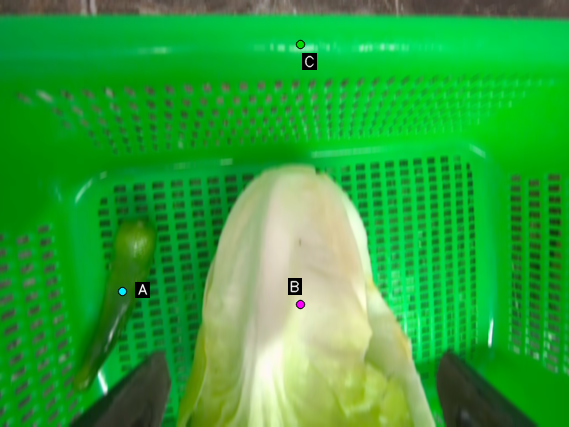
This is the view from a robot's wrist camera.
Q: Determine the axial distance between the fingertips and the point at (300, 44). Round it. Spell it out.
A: five centimetres
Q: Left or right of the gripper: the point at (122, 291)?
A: left
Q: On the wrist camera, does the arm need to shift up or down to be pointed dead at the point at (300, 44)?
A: up
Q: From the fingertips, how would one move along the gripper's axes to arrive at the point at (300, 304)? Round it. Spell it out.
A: zero centimetres right; one centimetre up; two centimetres forward
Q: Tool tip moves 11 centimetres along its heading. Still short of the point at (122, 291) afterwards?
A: no
